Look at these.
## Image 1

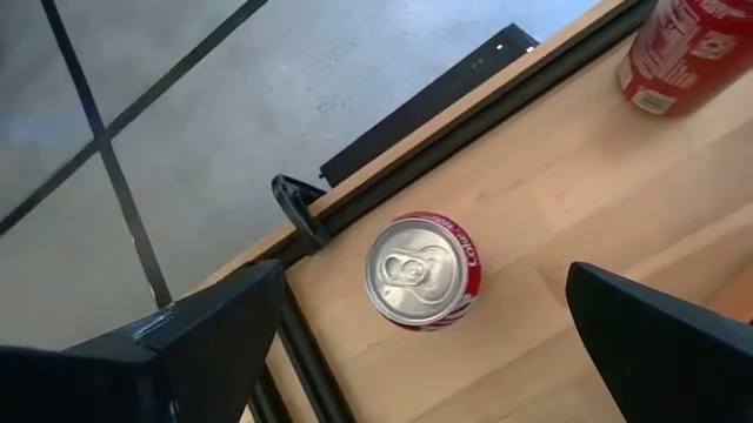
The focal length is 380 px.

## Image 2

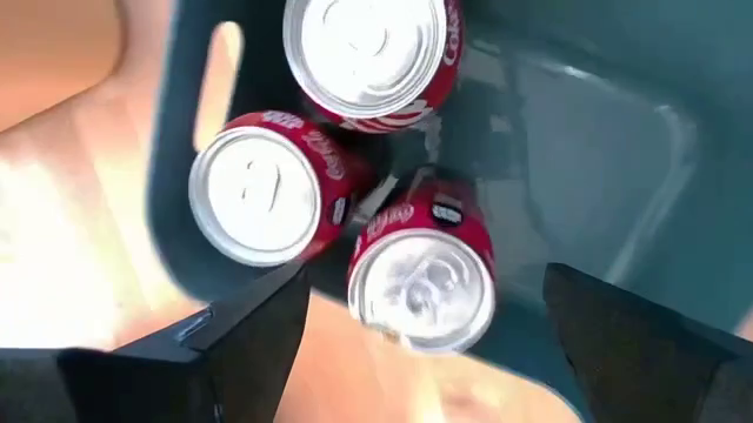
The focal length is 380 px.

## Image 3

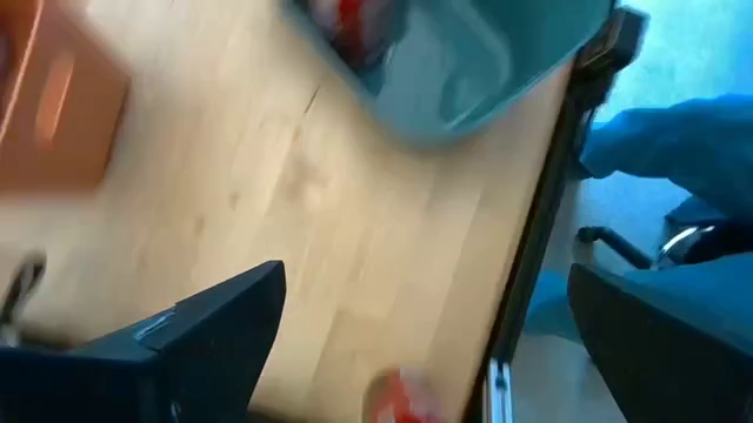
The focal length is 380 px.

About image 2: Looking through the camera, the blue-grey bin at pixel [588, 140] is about 23.2cm away.
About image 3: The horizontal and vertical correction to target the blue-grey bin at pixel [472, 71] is 8.0cm to the right and 6.1cm up.
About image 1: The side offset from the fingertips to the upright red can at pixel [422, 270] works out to 1.2cm to the right.
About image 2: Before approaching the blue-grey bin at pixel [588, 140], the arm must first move 11.8cm to the right and 1.9cm up.
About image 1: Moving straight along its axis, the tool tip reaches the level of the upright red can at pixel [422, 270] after 7.7cm.
